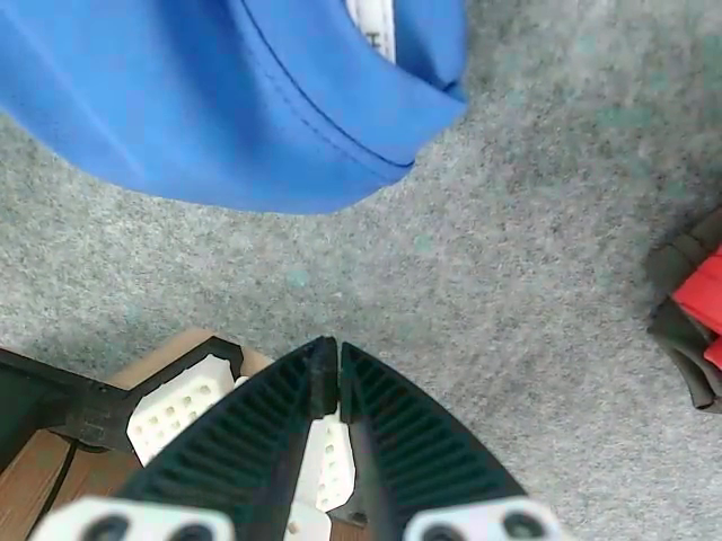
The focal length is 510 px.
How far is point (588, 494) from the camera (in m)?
0.26
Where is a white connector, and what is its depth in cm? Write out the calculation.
Position in the image: (179, 406)
Edges: (131, 442), (225, 359)
Size in pixels = √((225 − 131)² + (442 − 359)²) = 125 px
True size ≈ 5.7 cm
Distance = focal length × true size ÷ size in pixels = 510 × 5.7 ÷ 125 = 23.3 cm
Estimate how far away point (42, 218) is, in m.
0.20
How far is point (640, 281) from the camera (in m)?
0.20
